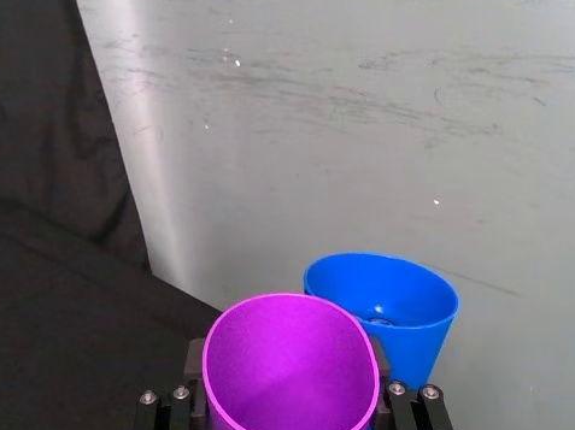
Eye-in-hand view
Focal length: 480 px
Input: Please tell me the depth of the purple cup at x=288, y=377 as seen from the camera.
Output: 17.7 cm
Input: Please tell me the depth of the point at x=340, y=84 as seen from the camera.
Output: 60.4 cm
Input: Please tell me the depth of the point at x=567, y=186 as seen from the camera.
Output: 48.9 cm
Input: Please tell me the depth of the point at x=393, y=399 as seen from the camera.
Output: 14.3 cm
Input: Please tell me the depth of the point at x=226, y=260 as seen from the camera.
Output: 92.2 cm
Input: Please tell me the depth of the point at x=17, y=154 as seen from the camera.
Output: 75.3 cm
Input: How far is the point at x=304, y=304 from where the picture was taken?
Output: 16.8 cm
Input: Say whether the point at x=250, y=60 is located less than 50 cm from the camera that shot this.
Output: no
